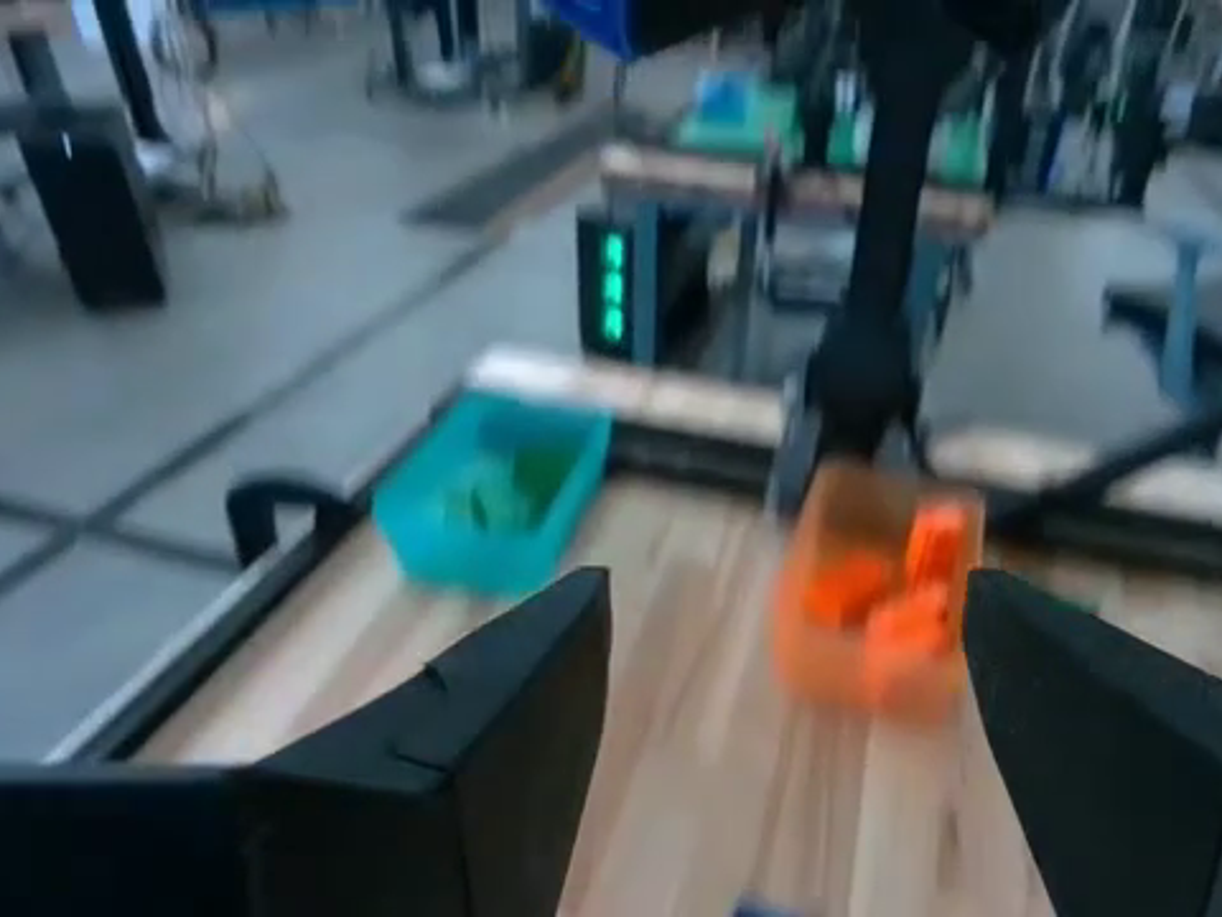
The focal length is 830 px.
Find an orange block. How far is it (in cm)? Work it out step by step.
Pixel: (851, 584)
Opposite edges: (827, 565), (870, 608)
Span in pixels = √((870 - 827)² + (608 - 565)²) = 61 px
Physical span ≈ 4.4 cm
Depth = focal length · physical span / span in pixels = 830 · 4.4 / 61 = 59.9 cm
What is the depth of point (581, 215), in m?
2.61
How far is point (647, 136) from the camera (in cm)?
186.0
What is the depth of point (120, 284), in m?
2.91
